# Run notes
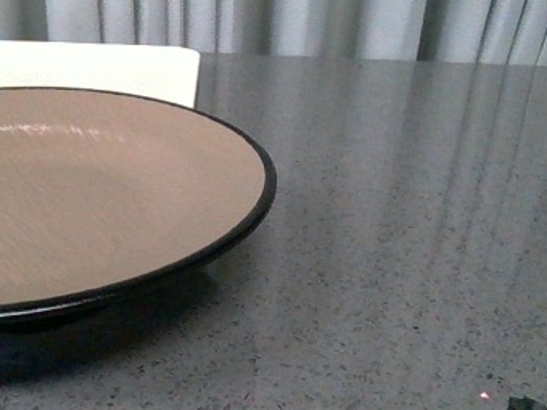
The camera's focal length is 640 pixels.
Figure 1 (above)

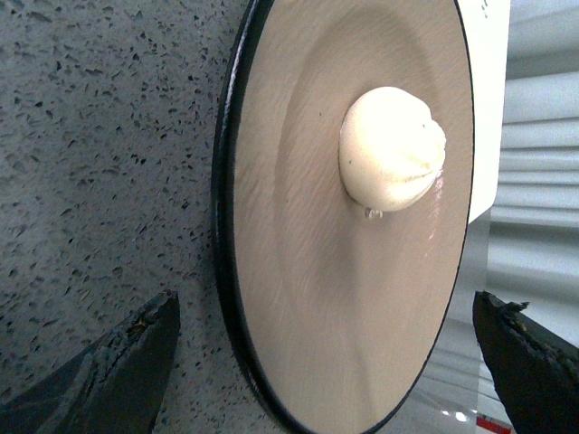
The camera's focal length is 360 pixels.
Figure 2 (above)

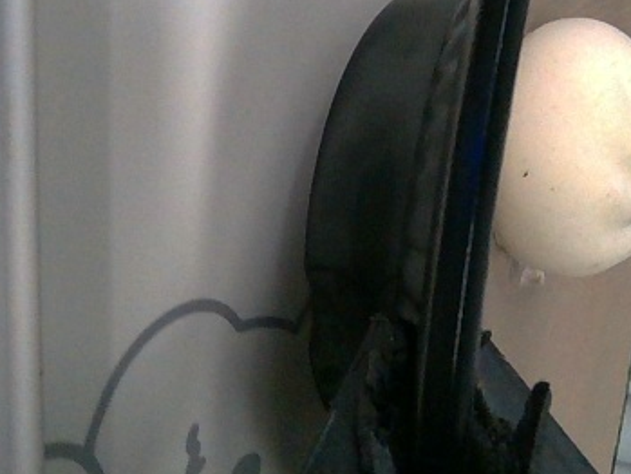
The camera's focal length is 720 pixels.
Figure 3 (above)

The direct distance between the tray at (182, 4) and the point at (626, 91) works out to 9 cm.
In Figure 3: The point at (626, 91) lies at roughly 14 cm from the camera.
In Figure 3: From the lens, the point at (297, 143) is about 15 cm away.
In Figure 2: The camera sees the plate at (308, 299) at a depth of 15 cm.
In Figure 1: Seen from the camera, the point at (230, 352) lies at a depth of 23 cm.
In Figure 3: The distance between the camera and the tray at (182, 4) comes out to 12 cm.
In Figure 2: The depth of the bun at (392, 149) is 15 cm.
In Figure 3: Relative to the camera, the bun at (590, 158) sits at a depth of 13 cm.
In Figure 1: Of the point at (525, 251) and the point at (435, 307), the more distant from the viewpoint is the point at (525, 251).
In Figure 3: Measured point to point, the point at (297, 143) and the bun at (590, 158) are 6 cm apart.
